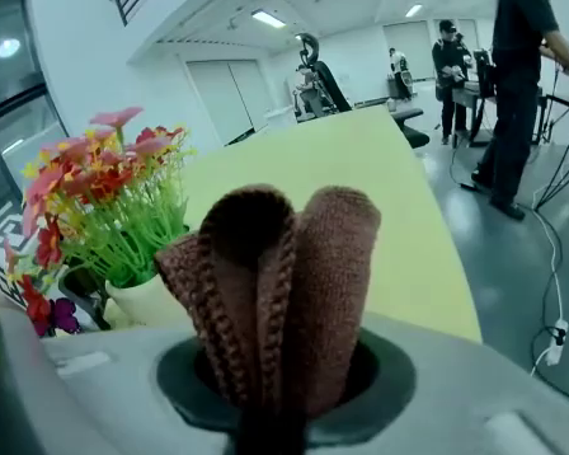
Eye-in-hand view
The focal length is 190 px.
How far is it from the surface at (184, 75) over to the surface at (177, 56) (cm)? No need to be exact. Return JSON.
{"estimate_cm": 41}
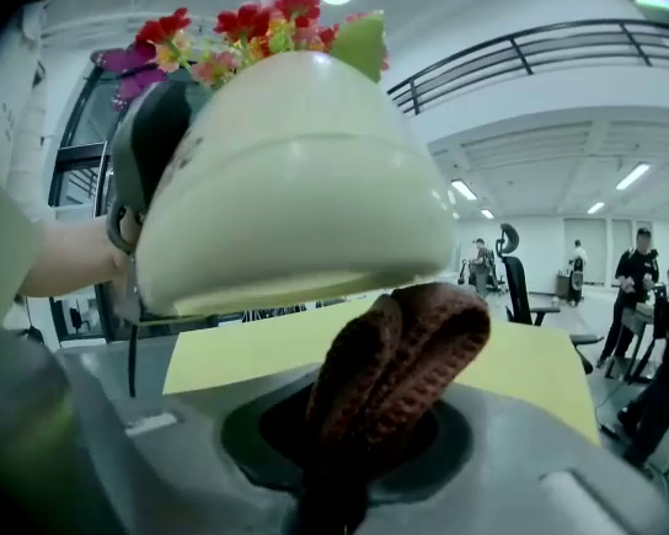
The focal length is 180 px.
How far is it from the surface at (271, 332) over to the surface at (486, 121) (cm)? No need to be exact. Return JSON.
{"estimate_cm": 252}
